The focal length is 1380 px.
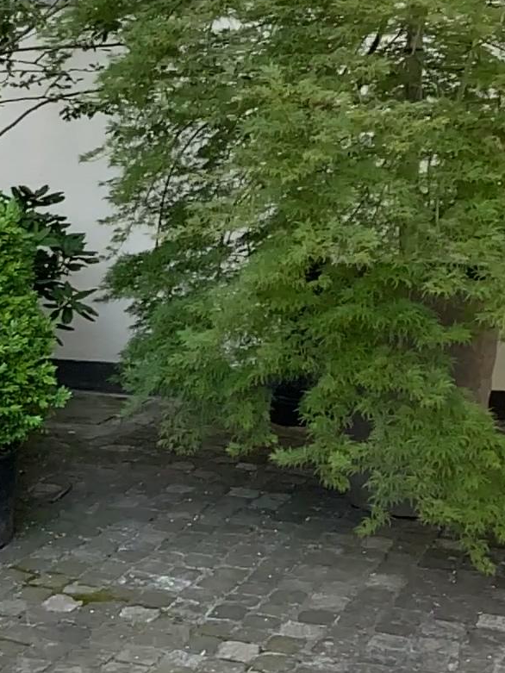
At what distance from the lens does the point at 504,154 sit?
142 inches

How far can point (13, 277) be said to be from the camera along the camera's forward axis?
394 cm

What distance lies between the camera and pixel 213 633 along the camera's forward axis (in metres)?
3.38

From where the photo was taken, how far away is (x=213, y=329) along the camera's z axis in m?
3.91

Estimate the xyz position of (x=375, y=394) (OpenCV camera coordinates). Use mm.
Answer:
(331, 156, 3787)

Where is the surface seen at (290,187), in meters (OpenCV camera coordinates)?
(0.10, -0.39, 3.56)

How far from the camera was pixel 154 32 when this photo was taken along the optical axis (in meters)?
3.75

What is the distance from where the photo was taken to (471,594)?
3675mm

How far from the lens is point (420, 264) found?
3582 mm

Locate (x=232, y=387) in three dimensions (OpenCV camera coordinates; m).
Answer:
(-0.06, 0.15, 4.03)

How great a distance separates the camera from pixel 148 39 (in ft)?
12.3

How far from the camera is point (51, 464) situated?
15.6 feet
